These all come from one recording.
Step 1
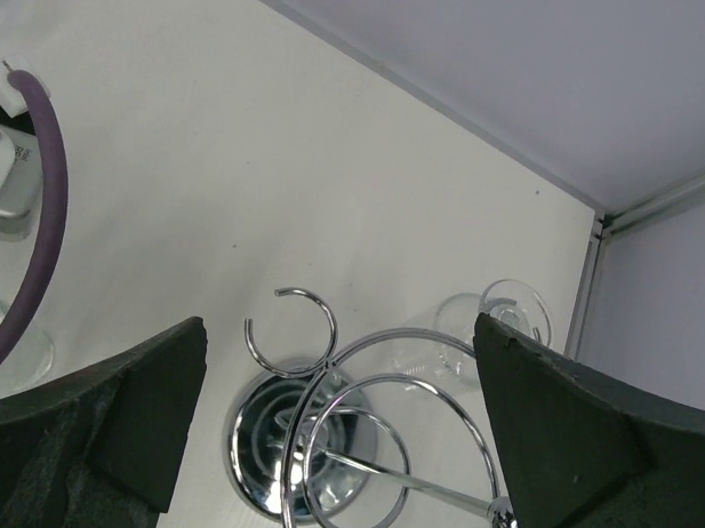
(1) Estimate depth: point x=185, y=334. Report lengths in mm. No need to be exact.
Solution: 126
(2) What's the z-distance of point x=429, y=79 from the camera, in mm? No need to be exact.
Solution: 617
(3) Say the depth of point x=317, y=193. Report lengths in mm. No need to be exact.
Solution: 516
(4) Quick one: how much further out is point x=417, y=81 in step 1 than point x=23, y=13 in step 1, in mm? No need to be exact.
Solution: 148
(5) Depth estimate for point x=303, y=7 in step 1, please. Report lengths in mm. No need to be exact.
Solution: 600
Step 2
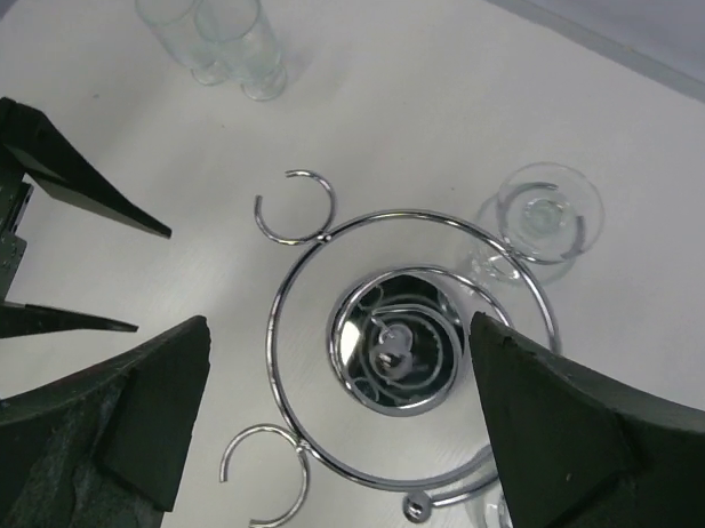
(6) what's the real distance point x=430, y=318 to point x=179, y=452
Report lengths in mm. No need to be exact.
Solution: 353
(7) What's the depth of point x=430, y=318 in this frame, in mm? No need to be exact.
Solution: 450
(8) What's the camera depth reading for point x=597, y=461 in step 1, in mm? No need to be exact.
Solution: 77
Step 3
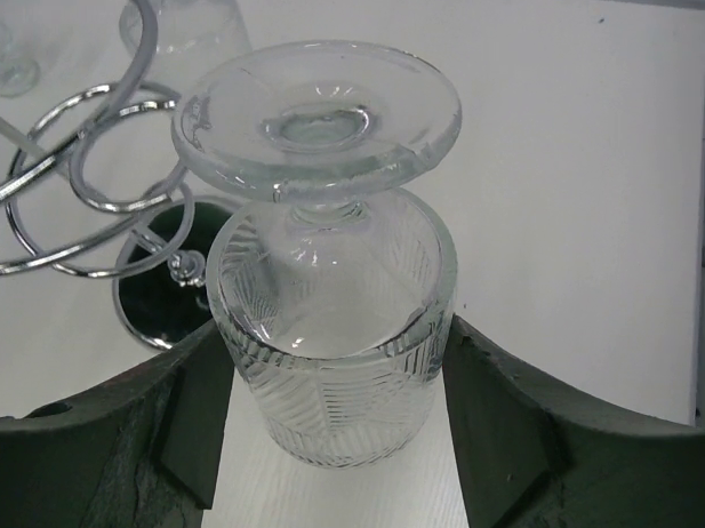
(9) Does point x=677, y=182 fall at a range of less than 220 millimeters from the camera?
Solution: No.
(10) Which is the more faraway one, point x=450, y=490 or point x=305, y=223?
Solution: point x=450, y=490
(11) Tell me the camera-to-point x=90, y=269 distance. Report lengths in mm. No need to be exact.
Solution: 405
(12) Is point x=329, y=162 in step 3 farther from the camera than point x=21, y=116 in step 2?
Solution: No.
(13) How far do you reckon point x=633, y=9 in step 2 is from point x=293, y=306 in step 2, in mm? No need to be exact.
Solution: 474
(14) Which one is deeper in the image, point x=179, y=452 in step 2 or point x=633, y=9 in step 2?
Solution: point x=633, y=9 in step 2
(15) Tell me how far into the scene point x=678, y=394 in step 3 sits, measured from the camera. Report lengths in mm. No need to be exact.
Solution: 324
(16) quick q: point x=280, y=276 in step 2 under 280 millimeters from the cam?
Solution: No.
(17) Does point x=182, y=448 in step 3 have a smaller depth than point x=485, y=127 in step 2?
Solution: Yes.
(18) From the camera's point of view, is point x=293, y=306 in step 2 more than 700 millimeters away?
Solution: No.
